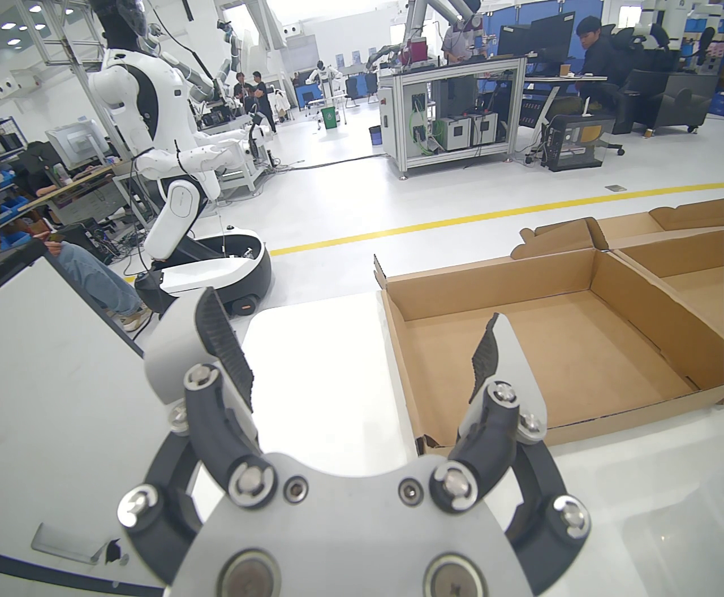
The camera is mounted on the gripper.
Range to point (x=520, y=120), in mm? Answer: The camera is separated from point (x=520, y=120) by 2735 millimetres.
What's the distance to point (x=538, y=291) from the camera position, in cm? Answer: The distance from the camera to point (x=538, y=291) is 40.1 centimetres.
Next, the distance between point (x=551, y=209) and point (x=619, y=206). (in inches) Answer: Point (x=551, y=209) and point (x=619, y=206) are 18.7 inches apart.
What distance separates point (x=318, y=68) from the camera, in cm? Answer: The estimated depth of point (x=318, y=68) from the camera is 517.3 centimetres.
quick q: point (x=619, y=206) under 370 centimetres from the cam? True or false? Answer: True
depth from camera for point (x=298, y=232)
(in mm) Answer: Along the camera's viewing axis, point (x=298, y=232) is 2348 millimetres out.
